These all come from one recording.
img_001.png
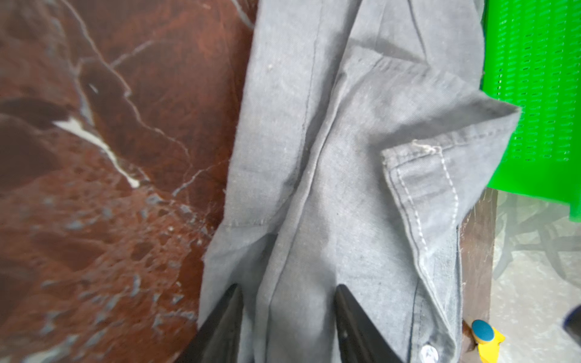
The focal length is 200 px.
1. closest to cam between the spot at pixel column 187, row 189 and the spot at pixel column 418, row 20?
the spot at pixel column 187, row 189
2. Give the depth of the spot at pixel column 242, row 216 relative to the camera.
~0.085 m
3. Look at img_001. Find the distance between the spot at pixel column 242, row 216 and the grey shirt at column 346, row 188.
~0.049 m
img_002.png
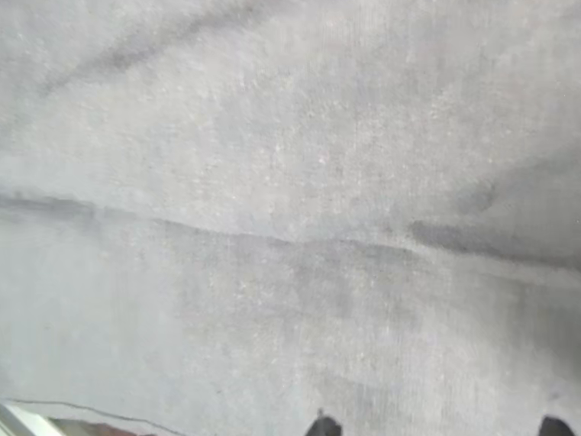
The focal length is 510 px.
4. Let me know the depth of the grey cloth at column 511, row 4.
~0.120 m
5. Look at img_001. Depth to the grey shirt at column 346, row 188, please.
~0.097 m
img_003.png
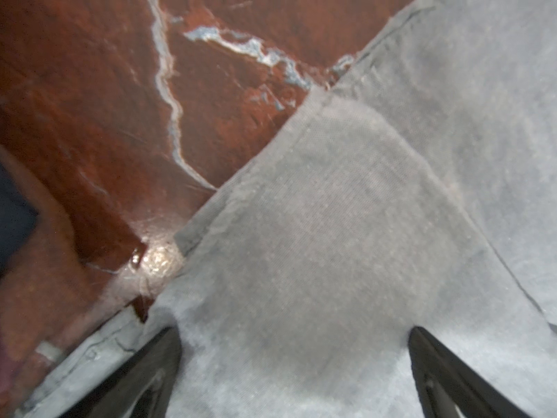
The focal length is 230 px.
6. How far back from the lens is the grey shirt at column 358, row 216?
~0.087 m
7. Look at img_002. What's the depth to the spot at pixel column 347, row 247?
~0.160 m
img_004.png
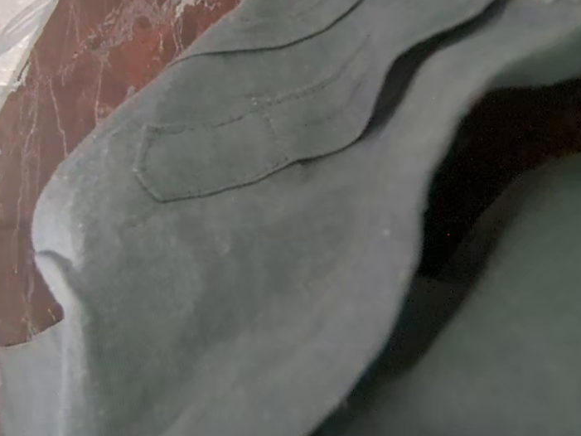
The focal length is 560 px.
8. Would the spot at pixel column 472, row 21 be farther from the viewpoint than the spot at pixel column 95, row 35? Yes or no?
no
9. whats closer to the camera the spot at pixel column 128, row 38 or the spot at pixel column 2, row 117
the spot at pixel column 128, row 38
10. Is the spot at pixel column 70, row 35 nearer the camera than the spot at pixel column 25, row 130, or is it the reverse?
the spot at pixel column 70, row 35
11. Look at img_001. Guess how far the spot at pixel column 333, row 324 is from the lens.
~0.091 m
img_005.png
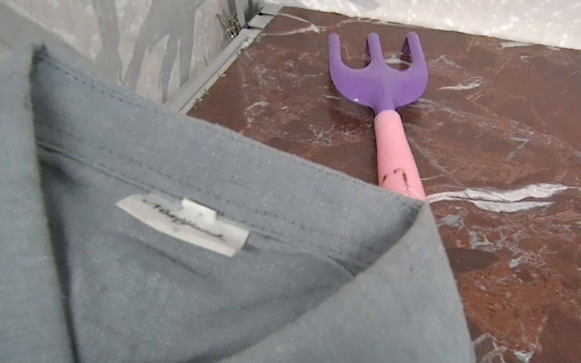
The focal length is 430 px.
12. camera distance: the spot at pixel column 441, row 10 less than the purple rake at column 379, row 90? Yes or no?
no
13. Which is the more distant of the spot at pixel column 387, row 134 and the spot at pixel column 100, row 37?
the spot at pixel column 100, row 37
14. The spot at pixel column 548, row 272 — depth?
~0.211 m
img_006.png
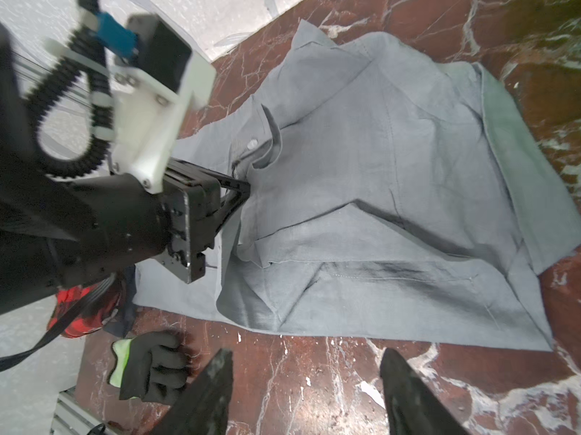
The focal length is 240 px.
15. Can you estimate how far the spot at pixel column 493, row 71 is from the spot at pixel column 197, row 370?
~0.520 m
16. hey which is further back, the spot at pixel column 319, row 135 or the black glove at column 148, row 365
the black glove at column 148, row 365
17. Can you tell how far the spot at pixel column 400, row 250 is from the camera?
~0.234 m
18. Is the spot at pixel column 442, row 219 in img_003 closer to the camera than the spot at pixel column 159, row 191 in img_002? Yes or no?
yes
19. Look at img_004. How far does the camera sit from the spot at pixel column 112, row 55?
~0.288 m
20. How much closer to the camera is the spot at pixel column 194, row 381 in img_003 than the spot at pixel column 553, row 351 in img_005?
0.088 m
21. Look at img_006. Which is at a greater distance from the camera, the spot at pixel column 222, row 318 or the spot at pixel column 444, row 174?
the spot at pixel column 222, row 318
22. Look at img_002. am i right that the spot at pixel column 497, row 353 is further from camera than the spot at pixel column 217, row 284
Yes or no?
no
